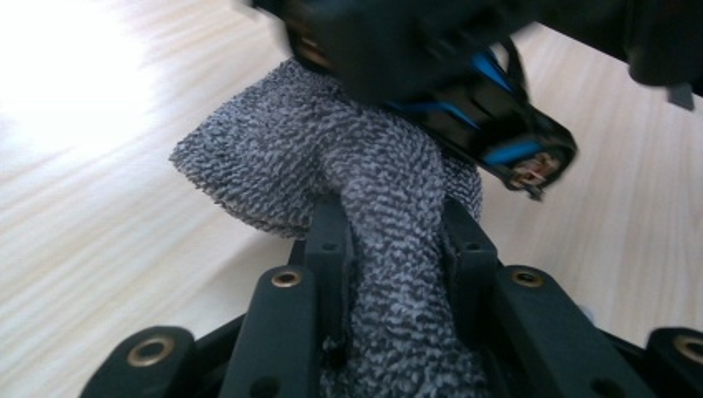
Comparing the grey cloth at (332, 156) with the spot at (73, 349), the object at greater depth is the spot at (73, 349).
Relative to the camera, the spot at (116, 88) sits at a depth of 21 cm.
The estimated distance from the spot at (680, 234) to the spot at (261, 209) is 26 cm.
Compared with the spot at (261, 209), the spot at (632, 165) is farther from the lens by 15 cm.
